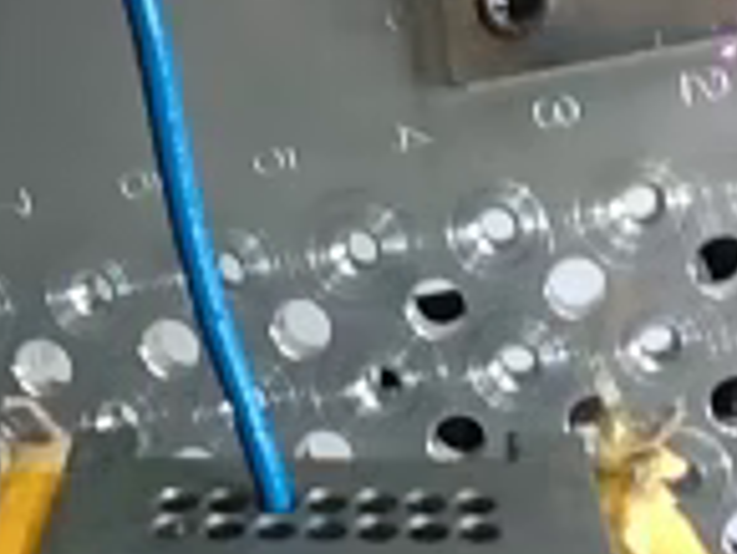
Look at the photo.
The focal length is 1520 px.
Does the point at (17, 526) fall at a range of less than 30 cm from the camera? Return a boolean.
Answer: True
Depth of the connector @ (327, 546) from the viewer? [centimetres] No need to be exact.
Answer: Approximately 11 cm.
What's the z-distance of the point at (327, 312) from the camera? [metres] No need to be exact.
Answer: 0.22 m.
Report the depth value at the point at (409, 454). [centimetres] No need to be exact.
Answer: Close to 23 cm.
